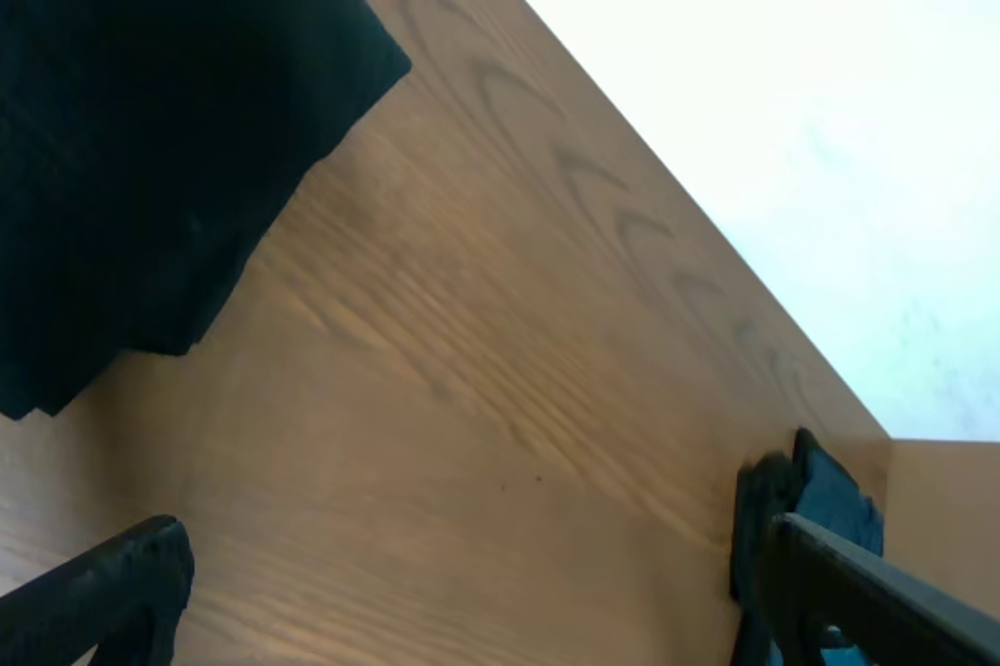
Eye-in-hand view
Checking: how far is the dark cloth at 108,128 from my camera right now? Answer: 241 mm
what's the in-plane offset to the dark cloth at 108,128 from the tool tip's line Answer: 148 mm left / 41 mm up
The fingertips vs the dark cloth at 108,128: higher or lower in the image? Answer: lower
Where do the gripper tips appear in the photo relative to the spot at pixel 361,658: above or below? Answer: above
